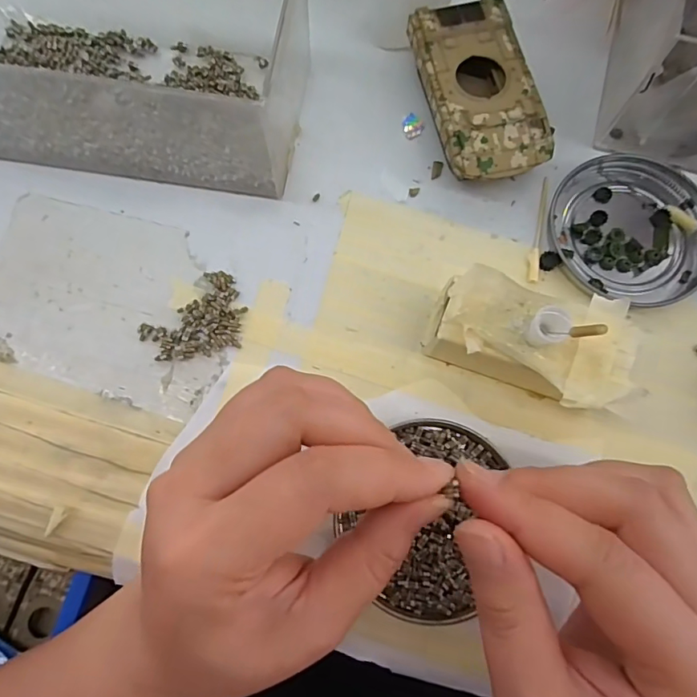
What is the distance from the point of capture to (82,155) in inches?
9.57

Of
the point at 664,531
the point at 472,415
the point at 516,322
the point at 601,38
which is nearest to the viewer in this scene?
the point at 664,531

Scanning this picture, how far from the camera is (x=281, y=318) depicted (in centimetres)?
23.9

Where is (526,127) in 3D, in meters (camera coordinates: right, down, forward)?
(0.086, -0.106, 0.240)

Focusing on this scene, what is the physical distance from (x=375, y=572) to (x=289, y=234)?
0.542 ft

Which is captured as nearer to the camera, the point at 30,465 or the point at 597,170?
the point at 30,465

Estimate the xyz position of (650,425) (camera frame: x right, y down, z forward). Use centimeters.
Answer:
(13.8, 3.5, 22.9)

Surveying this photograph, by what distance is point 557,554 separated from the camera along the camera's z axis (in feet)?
0.444

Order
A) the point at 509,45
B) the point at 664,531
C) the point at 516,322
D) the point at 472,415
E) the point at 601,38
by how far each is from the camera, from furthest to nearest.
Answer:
the point at 601,38 → the point at 509,45 → the point at 472,415 → the point at 516,322 → the point at 664,531

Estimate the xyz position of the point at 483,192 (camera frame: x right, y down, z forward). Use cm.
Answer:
(6.9, -8.1, 25.6)

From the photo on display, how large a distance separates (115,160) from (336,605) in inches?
8.77

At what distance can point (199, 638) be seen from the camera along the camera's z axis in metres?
0.135

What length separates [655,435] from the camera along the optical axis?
8.96 inches

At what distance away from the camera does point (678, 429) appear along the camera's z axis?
229mm

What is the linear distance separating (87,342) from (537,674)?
8.75 inches

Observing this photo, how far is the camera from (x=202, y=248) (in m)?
0.249

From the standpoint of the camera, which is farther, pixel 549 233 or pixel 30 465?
pixel 549 233

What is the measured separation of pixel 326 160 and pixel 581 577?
0.710ft

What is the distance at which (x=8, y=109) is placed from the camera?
0.829ft

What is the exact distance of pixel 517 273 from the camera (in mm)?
244

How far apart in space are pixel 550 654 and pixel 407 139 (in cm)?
23.4

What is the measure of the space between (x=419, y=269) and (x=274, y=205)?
8.1 centimetres

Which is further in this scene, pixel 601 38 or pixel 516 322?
pixel 601 38
